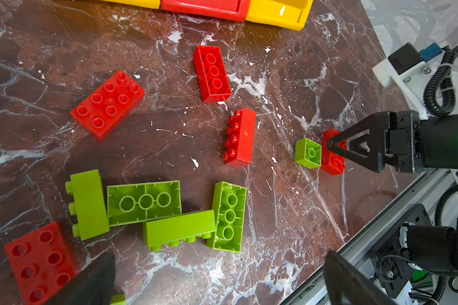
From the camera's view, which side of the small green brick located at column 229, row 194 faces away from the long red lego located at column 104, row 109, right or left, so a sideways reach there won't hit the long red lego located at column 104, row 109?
Right.

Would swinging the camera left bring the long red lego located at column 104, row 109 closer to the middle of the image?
Yes.

